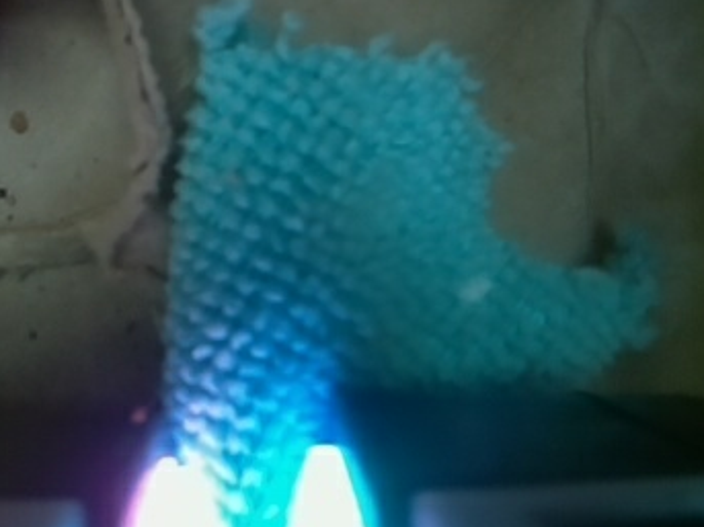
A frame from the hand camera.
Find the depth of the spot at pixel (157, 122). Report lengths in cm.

6.0cm

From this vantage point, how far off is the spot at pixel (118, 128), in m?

0.060m

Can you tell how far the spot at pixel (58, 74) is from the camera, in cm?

5.8cm

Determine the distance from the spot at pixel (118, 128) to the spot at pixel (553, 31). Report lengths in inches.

1.7in

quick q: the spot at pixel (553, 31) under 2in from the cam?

nope

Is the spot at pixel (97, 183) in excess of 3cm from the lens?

yep

